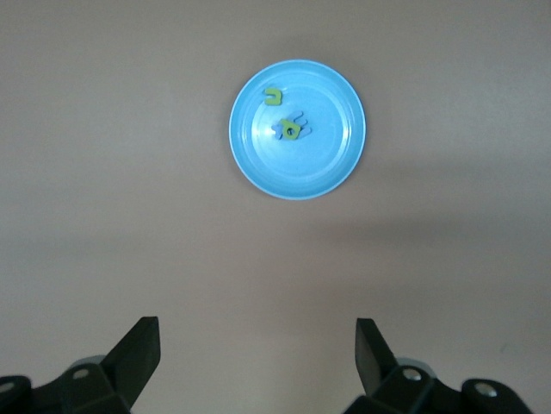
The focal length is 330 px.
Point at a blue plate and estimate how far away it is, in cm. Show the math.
Location: (297, 120)
Edge pixels: (297, 59), (297, 198)
Size in the image = 198 − 59 = 139 px
True size ≈ 19.8 cm
Distance = focal length × true size ÷ size in the image = 330 × 19.8 ÷ 139 = 47.0 cm
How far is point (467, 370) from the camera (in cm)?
56.9
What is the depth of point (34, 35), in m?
0.503
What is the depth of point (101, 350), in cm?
59.7
